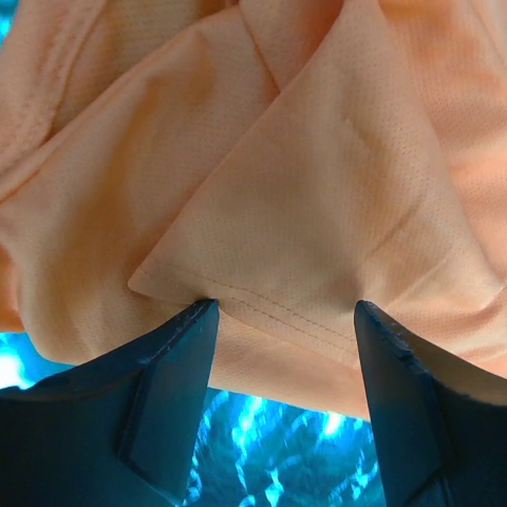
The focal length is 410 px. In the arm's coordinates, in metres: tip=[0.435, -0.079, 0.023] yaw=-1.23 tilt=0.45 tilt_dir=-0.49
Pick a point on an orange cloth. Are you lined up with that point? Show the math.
Orange cloth: at (290, 161)
Where the gripper would land: (283, 310)
Gap right in the image ≈ 0.005 m
Gap up in the image ≈ 0.052 m
Image right, in the arm's axes = (cos(yaw), sin(yaw)) = (cos(-1.23), sin(-1.23)) = (0.334, -0.942)
Image up, in the arm's axes = (-sin(yaw), cos(yaw)) = (0.942, 0.334)
Move = gap right × image right + gap up × image up = 0.005 × (0.334, -0.942) + 0.052 × (0.942, 0.334) = (0.051, 0.013) m
Target = tip + move = (0.435, -0.079) + (0.051, 0.013) = (0.486, -0.066) m
Distance to move = √(0.051² + 0.013²) = 0.053 m
Lined up (within 0.02 m)? 0.053 ≥ 0.02, so no
